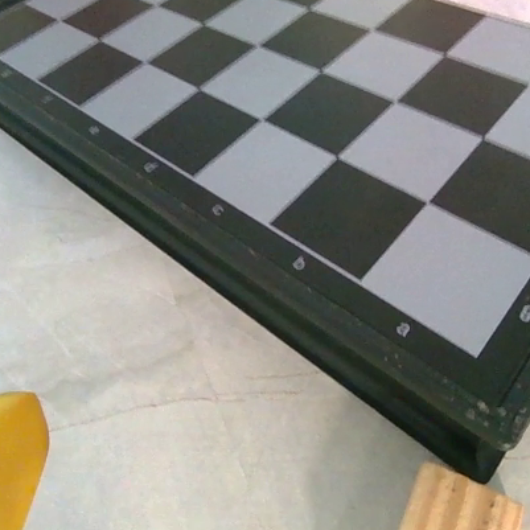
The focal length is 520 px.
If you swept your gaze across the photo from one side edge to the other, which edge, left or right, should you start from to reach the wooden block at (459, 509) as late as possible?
left
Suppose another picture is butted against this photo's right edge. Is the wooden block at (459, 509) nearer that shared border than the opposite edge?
yes
